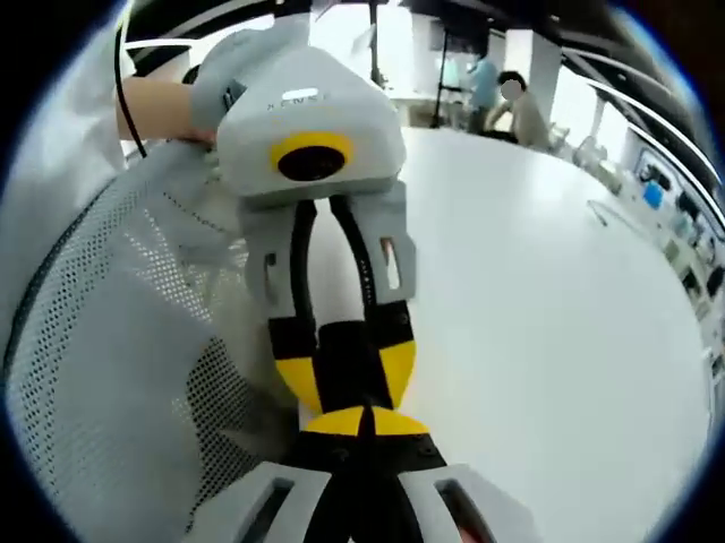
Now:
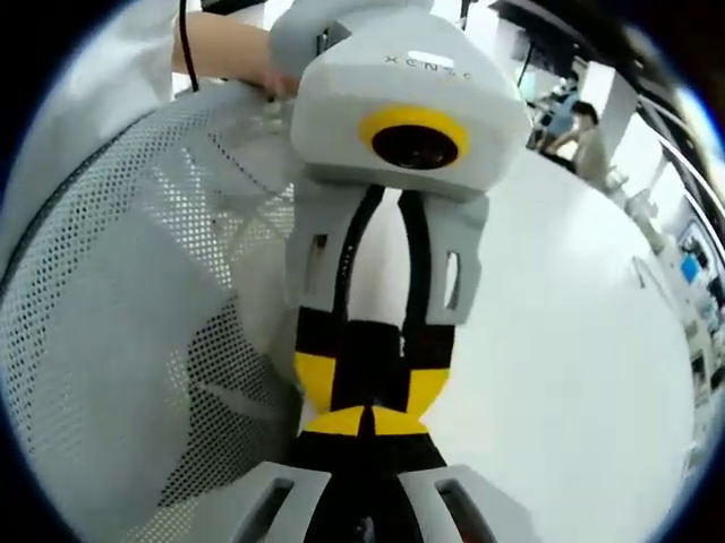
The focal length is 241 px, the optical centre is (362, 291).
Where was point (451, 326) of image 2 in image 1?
[402, 301]
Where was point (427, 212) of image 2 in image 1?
[353, 210]
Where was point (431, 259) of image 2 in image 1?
[367, 250]
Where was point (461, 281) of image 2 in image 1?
[400, 260]
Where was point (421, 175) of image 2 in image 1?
[333, 181]
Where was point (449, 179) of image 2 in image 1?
[355, 177]
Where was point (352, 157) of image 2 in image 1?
[271, 184]
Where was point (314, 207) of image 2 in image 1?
[260, 233]
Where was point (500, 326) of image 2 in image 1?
[462, 296]
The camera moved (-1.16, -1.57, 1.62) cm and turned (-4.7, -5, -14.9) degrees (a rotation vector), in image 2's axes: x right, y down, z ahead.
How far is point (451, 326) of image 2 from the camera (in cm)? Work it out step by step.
Same point in image 1: (402, 301)
Lens distortion: small
With the camera's turn undone = (402, 301) rotated by (4.7, 5, 14.9) degrees = (422, 294)
Parallax in y = 294 − 326 = -32 px
Pixels from centre = 294 − 291 = 3 px
Depth = (focal length × move down − pixels from centre × move ahead) / parallax = (241 × (-1.57) − 3 × 1.62) / (-32) = (-378.37 − 4.86) / (-32) = -383.23 / (-32) = 12.0 cm
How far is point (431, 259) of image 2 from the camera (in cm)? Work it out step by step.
Same point in image 1: (367, 250)
Lens distortion: small
With the camera's turn undone = (367, 250) rotated by (4.7, 5, 14.9) degrees = (401, 235)
Parallax in x = 401 − 431 = -30 px
Pixels from centre = 401 − 362 = 39 px
Depth = (focal length × move right − pixels from centre × move ahead) / parallax = (241 × (-1.16) − 39 × 1.62) / (-30) = (-279.56 − 63.18) / (-30) = -342.74 / (-30) = 11.4 cm
